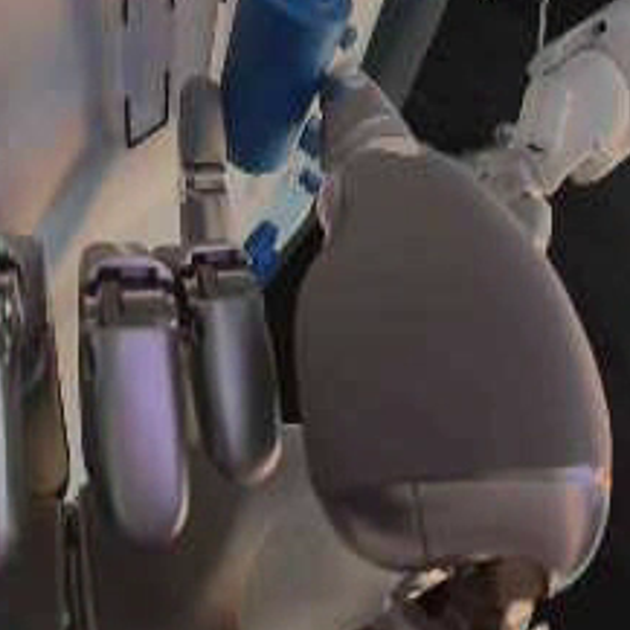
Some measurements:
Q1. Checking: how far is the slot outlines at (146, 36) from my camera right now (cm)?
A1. about 9.1cm

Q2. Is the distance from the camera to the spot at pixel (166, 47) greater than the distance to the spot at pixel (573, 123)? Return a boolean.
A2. false

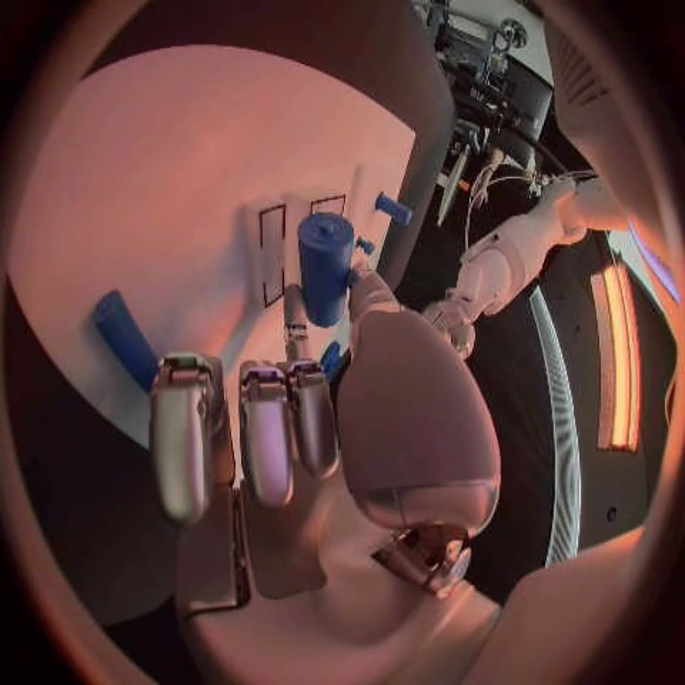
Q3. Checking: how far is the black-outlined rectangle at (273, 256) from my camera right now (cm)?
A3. about 11.1cm

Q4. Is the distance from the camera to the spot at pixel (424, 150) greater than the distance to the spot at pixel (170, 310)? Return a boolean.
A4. true

